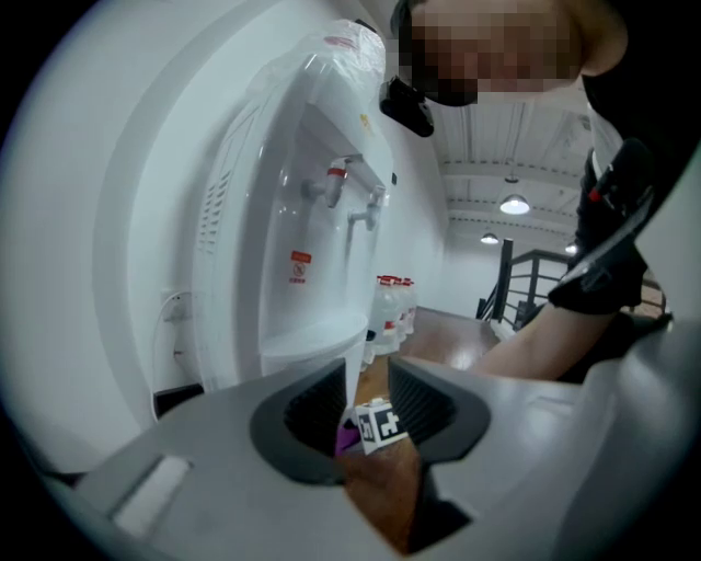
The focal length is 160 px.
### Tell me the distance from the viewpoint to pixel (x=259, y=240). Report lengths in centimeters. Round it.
~13 centimeters

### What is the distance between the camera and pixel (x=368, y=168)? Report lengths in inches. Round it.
~10 inches

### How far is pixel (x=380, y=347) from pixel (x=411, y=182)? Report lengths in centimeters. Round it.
~176 centimeters

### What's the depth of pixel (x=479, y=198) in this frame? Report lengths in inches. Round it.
~151 inches

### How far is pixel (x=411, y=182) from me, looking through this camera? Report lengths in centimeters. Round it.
~168 centimeters

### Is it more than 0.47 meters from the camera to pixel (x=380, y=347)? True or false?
true

